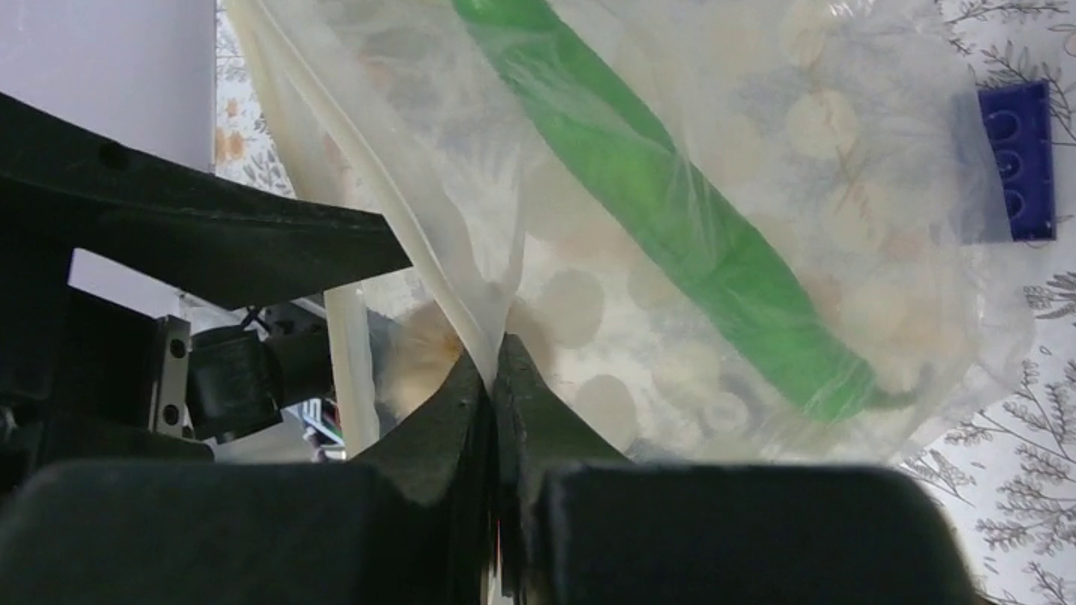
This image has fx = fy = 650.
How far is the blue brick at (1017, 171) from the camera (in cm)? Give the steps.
Real size ≈ 6.5 cm
Edges: (1013, 84), (1022, 241)
Apparent size = √((1022 − 1013)² + (241 − 84)²) = 157 px
Distance from the camera = focal length × real size / apparent size = 650 × 6.5 / 157 = 26.9 cm
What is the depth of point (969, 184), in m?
0.281
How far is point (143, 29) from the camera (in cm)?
69.3
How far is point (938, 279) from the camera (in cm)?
29.2
